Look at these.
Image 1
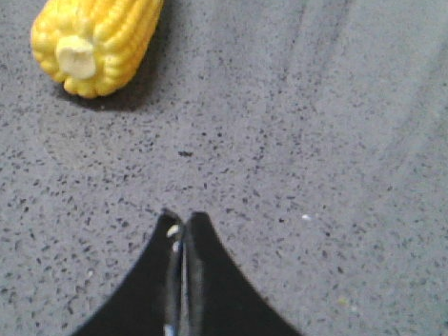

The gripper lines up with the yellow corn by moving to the left.
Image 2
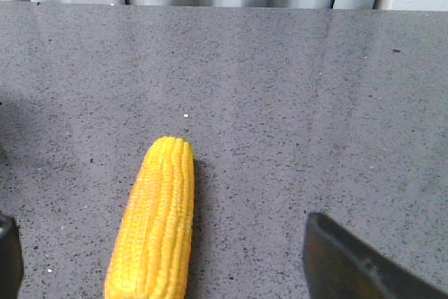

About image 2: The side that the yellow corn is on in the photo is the left.
